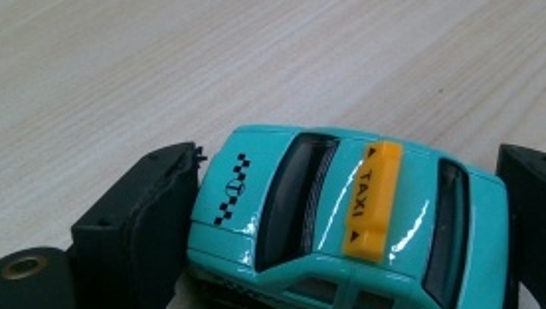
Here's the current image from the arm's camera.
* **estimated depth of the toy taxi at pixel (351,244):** 67mm
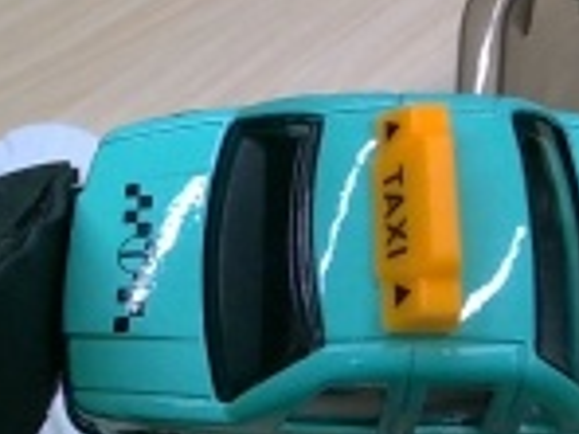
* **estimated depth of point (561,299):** 84mm
